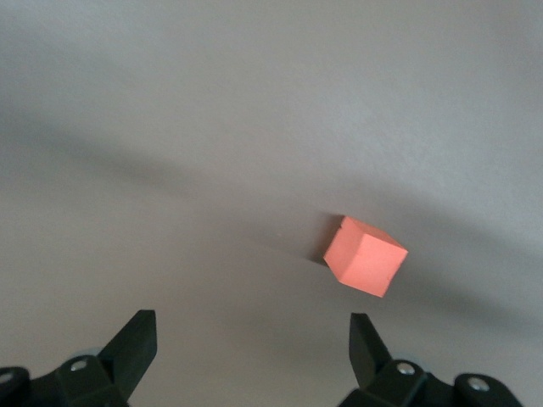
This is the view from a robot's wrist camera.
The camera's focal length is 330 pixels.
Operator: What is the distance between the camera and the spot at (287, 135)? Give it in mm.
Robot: 363
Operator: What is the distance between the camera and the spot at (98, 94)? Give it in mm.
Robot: 329
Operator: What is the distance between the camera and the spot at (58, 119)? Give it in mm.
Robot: 331
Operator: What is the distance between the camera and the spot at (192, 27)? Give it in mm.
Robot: 321
